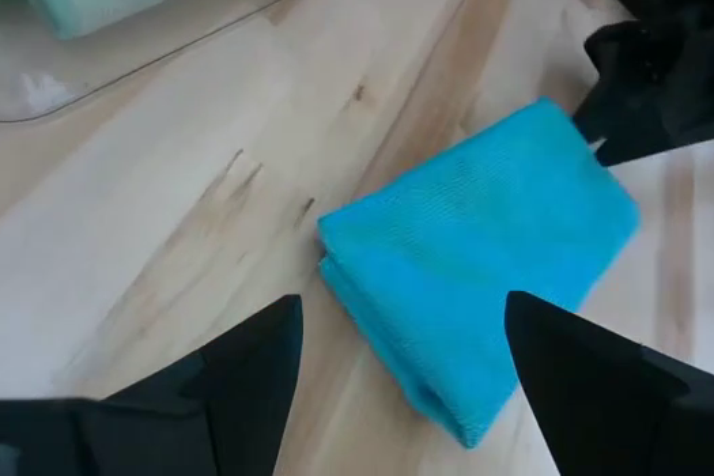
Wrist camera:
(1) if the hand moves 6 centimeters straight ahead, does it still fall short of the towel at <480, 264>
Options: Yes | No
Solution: Yes
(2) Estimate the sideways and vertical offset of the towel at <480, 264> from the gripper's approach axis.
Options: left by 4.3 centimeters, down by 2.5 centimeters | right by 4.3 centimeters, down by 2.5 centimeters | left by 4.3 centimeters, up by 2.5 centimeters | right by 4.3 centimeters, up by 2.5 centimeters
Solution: right by 4.3 centimeters, down by 2.5 centimeters
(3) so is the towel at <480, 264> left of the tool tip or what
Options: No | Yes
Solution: No
